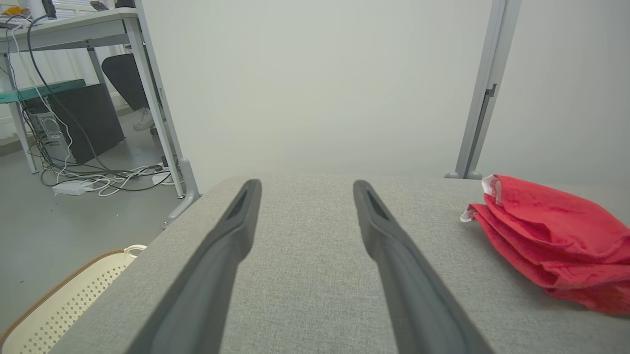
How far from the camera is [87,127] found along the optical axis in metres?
1.51

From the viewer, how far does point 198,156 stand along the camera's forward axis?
2.949ft

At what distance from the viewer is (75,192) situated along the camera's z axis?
3.796 feet

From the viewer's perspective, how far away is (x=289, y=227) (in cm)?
34.4

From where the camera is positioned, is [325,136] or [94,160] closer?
[325,136]

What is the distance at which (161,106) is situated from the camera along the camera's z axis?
0.99m

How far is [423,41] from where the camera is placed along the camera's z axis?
60.1 centimetres

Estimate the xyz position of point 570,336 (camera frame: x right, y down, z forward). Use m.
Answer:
(0.222, 0.147, 0.193)

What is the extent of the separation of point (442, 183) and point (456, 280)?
232 mm

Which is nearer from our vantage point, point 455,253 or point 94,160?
point 455,253

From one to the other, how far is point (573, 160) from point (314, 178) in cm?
76.3

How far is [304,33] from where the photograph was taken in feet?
2.12

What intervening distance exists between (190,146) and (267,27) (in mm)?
507

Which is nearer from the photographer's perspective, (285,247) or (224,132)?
(285,247)

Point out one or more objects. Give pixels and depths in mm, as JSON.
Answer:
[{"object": "red garment", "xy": [551, 241], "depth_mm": 217}, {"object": "perforated basket", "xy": [64, 305], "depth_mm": 508}]

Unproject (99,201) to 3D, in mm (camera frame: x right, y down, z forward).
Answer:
(-1040, 155, 1108)

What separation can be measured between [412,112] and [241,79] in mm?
518

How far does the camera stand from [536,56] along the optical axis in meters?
0.57
